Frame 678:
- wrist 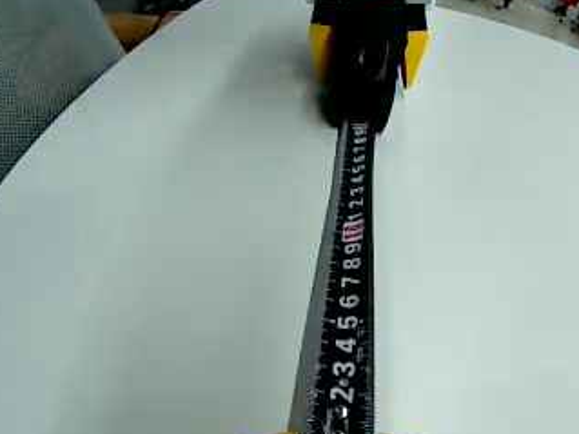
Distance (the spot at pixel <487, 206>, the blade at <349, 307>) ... 12.0 cm.
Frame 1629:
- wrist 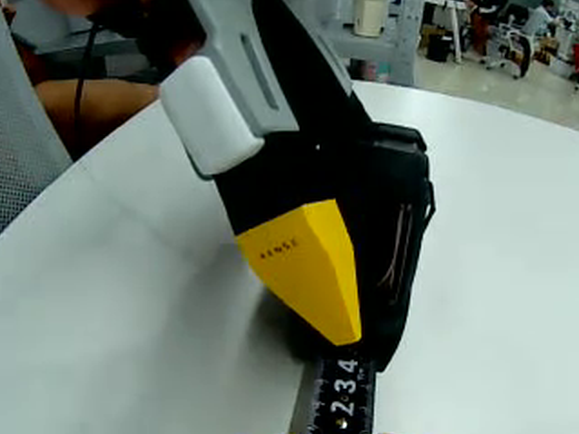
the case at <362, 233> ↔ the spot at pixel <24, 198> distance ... 30.6 cm.
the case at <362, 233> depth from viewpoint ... 13.1 cm.
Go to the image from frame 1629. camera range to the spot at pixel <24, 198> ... 28.3 cm.
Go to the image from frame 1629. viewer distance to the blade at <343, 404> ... 12.2 cm.
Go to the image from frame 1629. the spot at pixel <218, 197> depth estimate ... 26.2 cm.
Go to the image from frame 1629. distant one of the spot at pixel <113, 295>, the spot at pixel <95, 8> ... The spot at pixel <113, 295>.
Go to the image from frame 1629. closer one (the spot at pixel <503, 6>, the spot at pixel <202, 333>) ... The spot at pixel <202, 333>.
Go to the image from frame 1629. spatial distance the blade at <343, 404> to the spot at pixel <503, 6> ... 471.6 cm.
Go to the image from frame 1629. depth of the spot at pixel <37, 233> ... 23.4 cm.
